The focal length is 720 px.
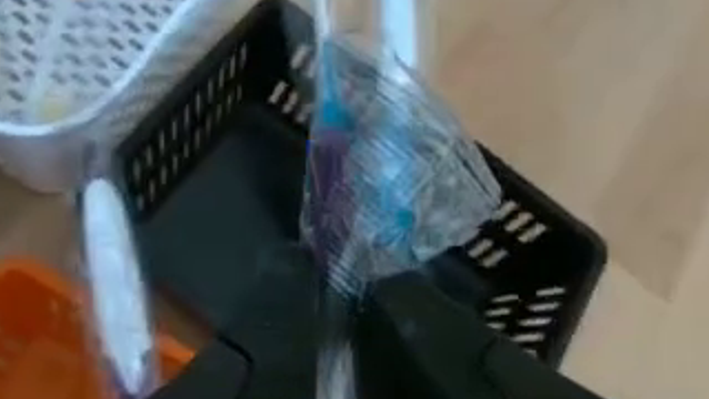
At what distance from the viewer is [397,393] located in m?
0.077

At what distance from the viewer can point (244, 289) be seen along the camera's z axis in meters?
0.276

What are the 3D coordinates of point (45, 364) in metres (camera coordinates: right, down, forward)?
(-0.109, 0.058, 0.243)

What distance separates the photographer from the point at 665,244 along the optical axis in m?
0.345

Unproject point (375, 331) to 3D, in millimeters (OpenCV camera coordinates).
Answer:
(2, 15, 84)

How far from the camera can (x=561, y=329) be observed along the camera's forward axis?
253 mm

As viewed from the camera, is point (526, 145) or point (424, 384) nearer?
point (424, 384)

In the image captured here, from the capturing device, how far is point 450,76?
13.27 inches

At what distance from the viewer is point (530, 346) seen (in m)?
0.258

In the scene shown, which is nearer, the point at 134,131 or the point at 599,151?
the point at 134,131

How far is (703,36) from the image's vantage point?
39.4 cm

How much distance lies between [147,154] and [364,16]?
0.144 metres

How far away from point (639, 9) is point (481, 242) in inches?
7.06

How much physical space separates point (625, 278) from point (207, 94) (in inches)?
7.96

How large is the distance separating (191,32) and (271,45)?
0.053 metres

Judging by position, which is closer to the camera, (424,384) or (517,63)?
(424,384)

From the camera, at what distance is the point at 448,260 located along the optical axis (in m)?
0.303

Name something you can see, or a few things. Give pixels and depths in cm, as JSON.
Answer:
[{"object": "black basket", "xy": [530, 264], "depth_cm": 28.4}]
